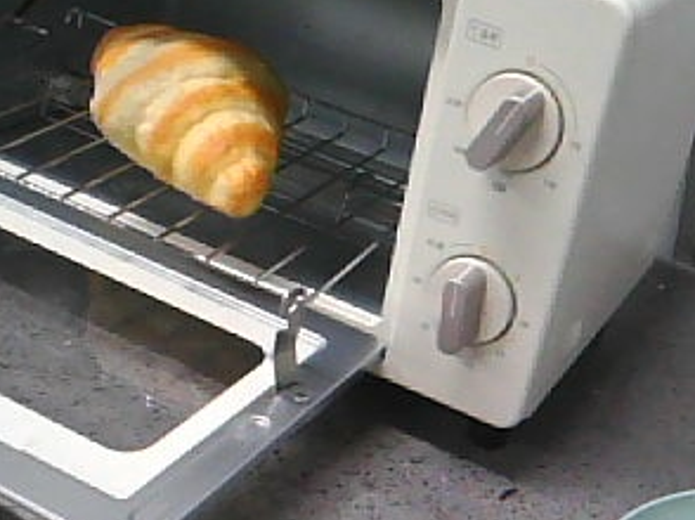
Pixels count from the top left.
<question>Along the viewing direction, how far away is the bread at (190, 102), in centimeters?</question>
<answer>about 48.1 centimeters</answer>
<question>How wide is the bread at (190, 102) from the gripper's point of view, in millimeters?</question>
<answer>about 67 millimeters</answer>
